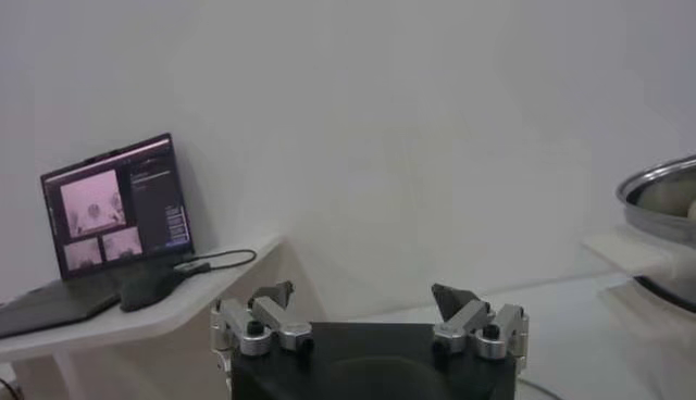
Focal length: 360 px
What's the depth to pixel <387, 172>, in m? 0.668 m
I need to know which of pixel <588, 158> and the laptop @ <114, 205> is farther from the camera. The laptop @ <114, 205>
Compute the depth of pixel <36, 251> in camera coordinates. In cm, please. 85.0 cm
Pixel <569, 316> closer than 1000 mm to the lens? Yes
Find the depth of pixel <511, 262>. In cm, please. 65.2 cm
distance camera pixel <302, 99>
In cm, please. 67.5 cm
